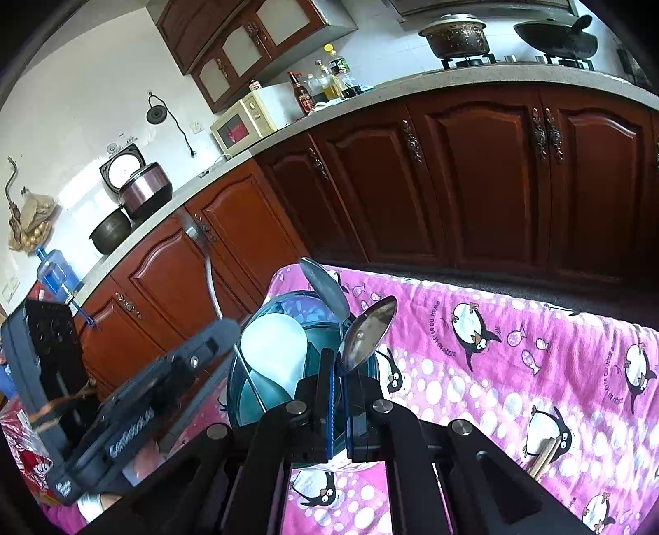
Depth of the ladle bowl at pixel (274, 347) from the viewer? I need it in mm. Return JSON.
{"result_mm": 200}
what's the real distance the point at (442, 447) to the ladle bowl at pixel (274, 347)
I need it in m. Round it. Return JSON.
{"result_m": 0.16}
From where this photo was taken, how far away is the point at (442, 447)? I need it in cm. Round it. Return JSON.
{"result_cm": 6}
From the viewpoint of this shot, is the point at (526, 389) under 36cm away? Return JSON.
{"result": true}
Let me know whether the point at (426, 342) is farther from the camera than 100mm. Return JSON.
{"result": true}
